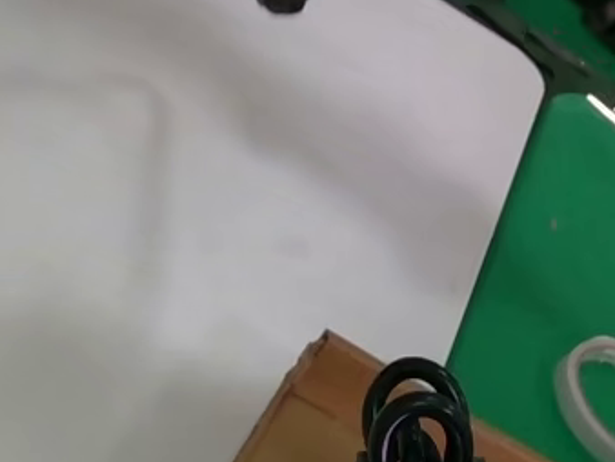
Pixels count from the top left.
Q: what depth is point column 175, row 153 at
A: Roughly 44.0 centimeters.
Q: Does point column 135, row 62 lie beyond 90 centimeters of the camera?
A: Nope.
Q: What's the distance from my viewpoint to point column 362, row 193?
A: Roughly 47.6 centimeters.
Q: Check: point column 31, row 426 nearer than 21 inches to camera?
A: Yep.
